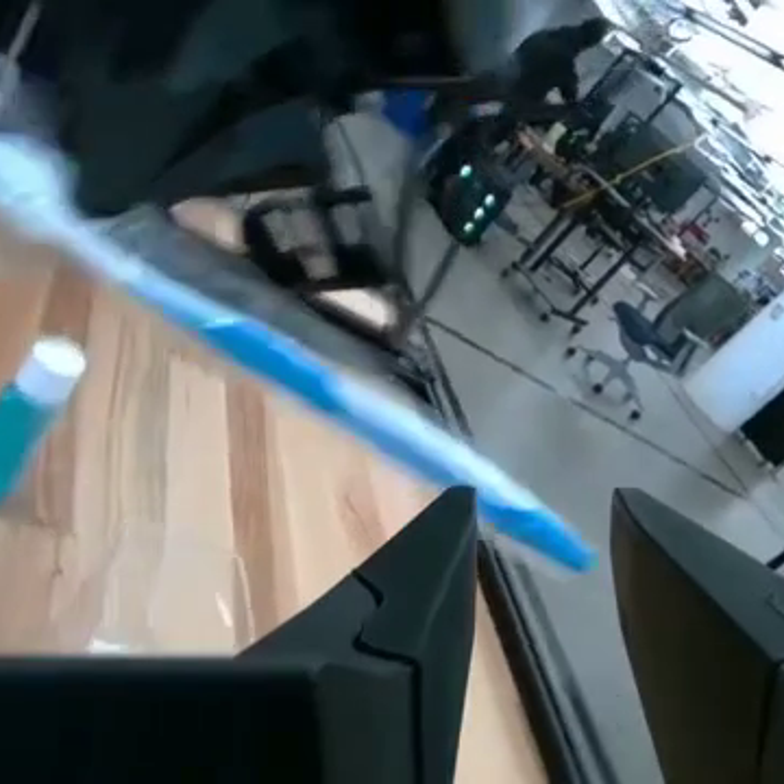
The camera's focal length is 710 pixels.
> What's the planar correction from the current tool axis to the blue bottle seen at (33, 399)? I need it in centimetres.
Left 21.1 cm / down 5.7 cm.
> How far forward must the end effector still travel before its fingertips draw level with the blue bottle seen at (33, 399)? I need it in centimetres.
Around 19.8 cm.
